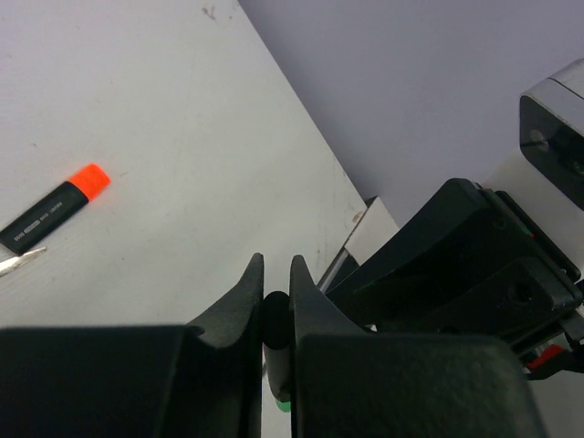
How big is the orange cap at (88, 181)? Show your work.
Real size: about 2.9 cm
Edges: (80, 190), (101, 169)
Size in the image = sqrt((101 - 80)^2 + (190 - 169)^2) = 30 px
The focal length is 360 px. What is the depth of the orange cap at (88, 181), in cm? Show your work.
Depth = focal length * real size / size in the image = 360 * 2.9 / 30 = 34.8 cm
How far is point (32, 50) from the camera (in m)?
0.35
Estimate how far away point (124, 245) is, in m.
0.36
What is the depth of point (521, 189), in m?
0.15
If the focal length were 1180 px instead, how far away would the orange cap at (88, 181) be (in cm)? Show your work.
Depth = focal length * real size / size in the image = 1180 * 2.9 / 30 = 114.1 cm
